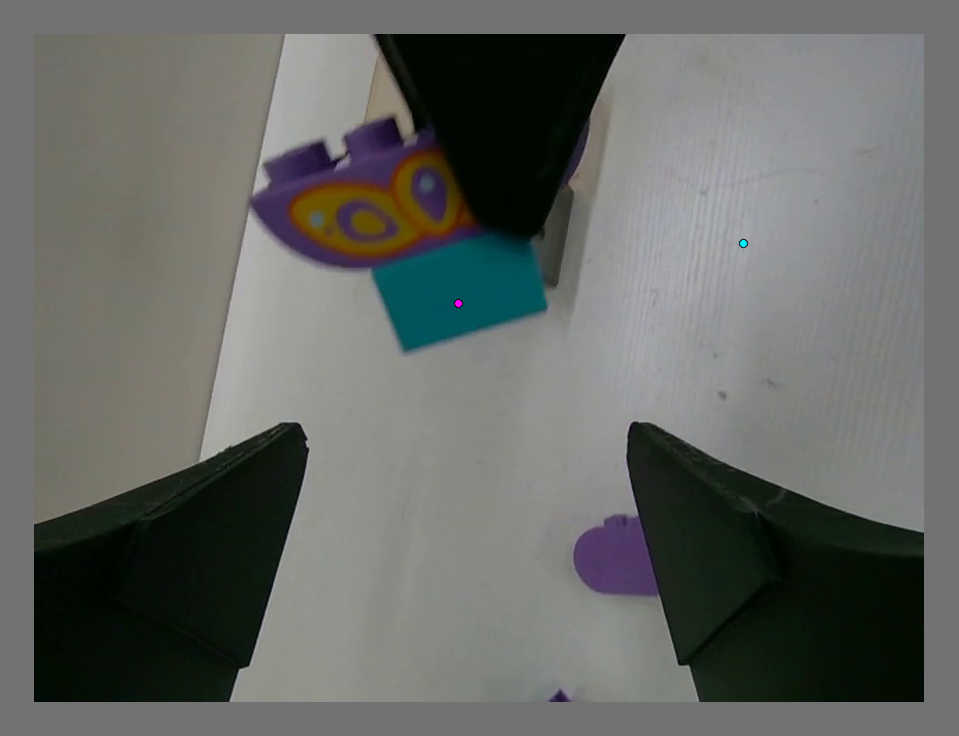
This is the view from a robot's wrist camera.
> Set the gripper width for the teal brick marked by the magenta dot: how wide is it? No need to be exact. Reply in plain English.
Side to side, the width of the teal brick marked by the magenta dot is about 19 millimeters.
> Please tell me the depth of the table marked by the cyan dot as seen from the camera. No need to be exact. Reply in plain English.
The table marked by the cyan dot appears at a camera distance of 329 millimeters.
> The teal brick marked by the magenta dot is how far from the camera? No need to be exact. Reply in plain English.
The distance between the camera and the teal brick marked by the magenta dot comes out to 111 millimeters.
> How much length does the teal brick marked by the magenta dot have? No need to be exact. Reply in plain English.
Based on the photo, the length of the teal brick marked by the magenta dot is estimated at 32 millimeters.
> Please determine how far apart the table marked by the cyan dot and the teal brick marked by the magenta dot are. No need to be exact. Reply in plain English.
Between the table marked by the cyan dot and the teal brick marked by the magenta dot, the distance is 281 millimeters.
